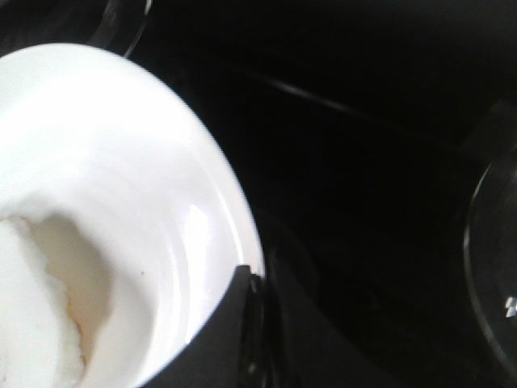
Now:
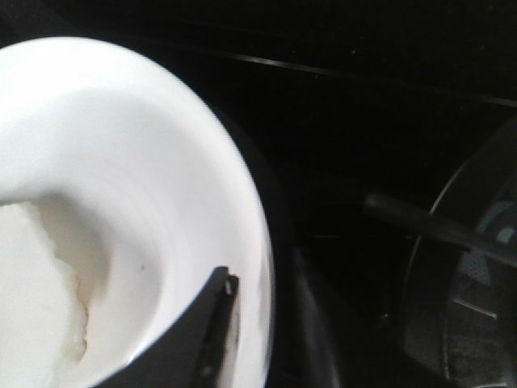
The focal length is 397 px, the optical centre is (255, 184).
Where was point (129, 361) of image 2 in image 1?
on the gripper
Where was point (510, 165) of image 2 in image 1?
out of view
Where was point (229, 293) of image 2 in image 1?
on the gripper
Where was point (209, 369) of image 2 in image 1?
on the gripper
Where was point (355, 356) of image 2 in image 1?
on the gripper
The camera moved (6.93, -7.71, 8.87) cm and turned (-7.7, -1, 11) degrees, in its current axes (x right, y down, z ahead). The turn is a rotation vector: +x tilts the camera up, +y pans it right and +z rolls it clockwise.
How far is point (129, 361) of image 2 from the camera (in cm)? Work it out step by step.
Match in image 1: it moves with the camera, so can't triangulate
Depth by eye: about 6.9 cm
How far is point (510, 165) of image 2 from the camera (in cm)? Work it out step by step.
Match in image 1: out of view, so can't triangulate
Depth by eye: about 11.8 cm
